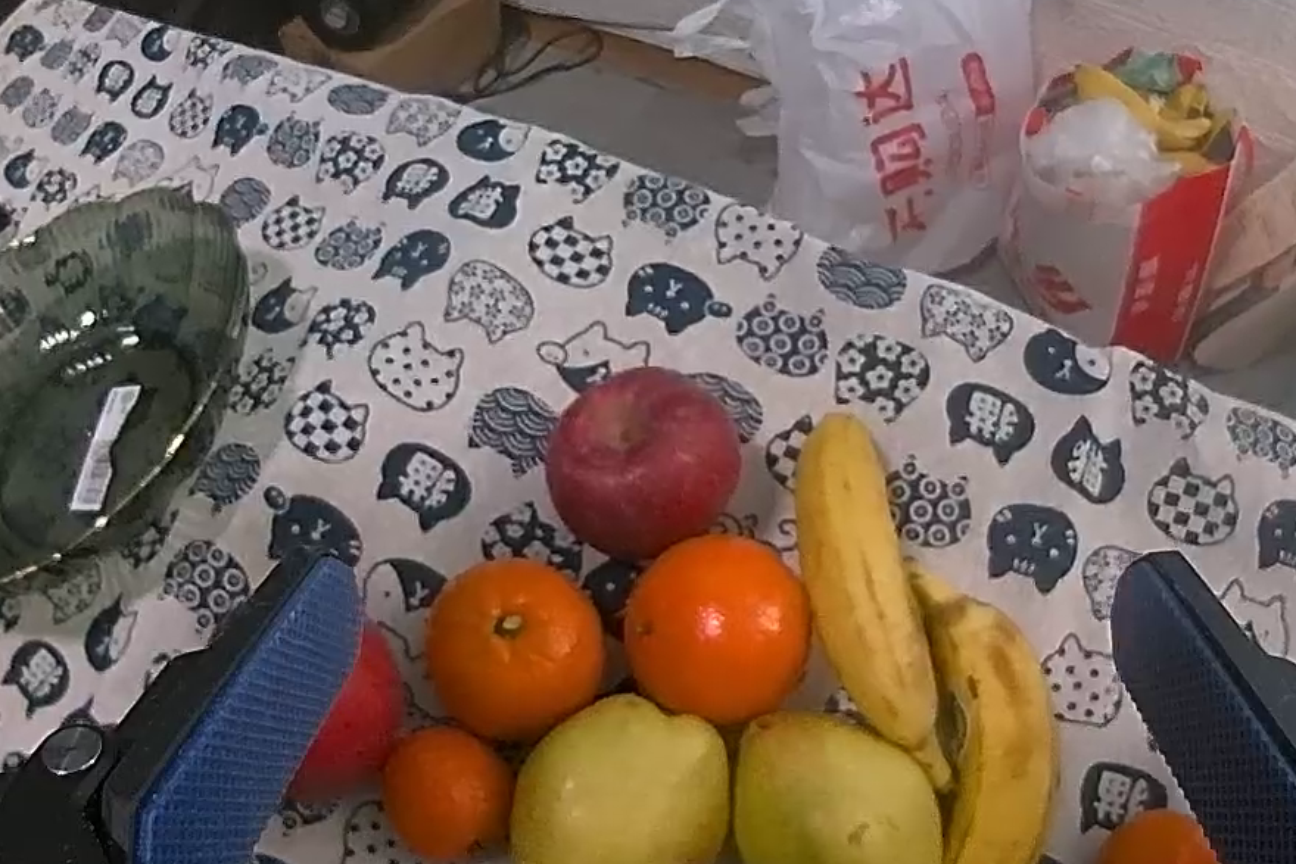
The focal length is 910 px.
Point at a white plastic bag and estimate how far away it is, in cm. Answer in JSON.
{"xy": [896, 68], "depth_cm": 75.9}
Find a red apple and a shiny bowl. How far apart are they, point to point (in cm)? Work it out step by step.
Red apple: pixel (642, 454), depth: about 30.6 cm
Shiny bowl: pixel (94, 333), depth: about 41.3 cm
Difference across the image: about 32.6 cm
Depth difference = 41.3 - 30.6 = 10.7 cm
Straight-line distance = sqrt(difference across the image^2 + depth difference^2) = sqrt(32.6^2 + 10.7^2) = 34.3 cm
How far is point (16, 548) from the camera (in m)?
0.324
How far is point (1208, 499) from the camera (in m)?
0.344
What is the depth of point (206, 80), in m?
0.511
